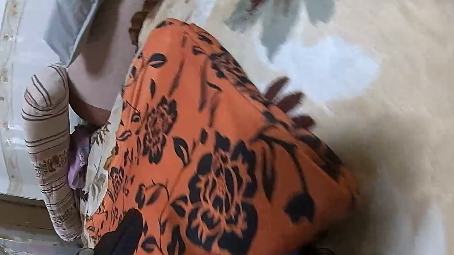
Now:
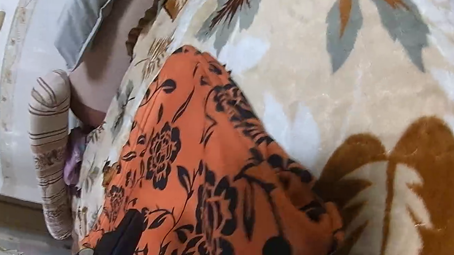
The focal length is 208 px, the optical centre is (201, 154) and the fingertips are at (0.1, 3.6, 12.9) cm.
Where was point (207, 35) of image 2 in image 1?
[247, 22]
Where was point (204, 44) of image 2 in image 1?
[243, 36]
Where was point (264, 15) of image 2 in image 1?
[354, 4]
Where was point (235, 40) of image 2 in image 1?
[306, 37]
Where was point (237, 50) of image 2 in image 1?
[314, 56]
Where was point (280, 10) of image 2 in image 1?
[383, 2]
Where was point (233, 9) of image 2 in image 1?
out of view
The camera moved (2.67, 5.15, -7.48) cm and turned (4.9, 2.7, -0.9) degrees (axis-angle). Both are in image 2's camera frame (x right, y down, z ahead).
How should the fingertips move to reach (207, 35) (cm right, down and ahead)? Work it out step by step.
In image 1: (247, 22)
Lens distortion: too large to triangulate
Depth ≈ 23.0 cm
Right of the camera ≈ 0.7 cm
Down from the camera ≈ -15.0 cm
From the fingertips = (right, down, depth) - fingertips = (0.7, -15.0, 23.0) - (0.1, 3.6, 12.9) = (0.6, -18.6, 10.1) cm
Between the fingers? no
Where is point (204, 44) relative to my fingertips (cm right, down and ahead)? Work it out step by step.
In image 1: (243, 36)
Lens distortion: too large to triangulate
Depth ≈ 23.0 cm
Right of the camera ≈ 0.4 cm
Down from the camera ≈ -13.6 cm
From the fingertips = (right, down, depth) - fingertips = (0.4, -13.6, 23.0) - (0.1, 3.6, 12.9) = (0.3, -17.2, 10.1) cm
Between the fingers? no
